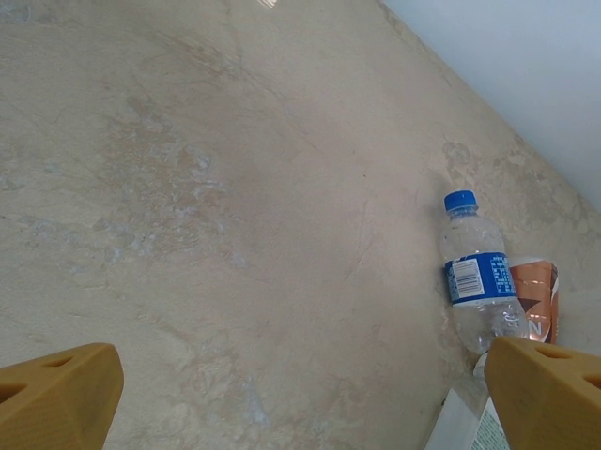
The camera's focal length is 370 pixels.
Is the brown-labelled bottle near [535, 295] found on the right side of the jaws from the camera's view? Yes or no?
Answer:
Yes
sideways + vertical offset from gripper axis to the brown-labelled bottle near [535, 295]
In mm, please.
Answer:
Right: 231 mm and down: 148 mm
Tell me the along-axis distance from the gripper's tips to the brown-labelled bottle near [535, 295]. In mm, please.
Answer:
219 mm
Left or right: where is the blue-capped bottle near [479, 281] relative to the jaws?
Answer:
Right
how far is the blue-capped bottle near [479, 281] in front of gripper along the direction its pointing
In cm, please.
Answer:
20.5 cm
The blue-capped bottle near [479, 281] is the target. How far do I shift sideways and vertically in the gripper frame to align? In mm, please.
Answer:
Right: 164 mm and down: 121 mm
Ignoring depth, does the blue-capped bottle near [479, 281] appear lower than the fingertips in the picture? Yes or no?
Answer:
No
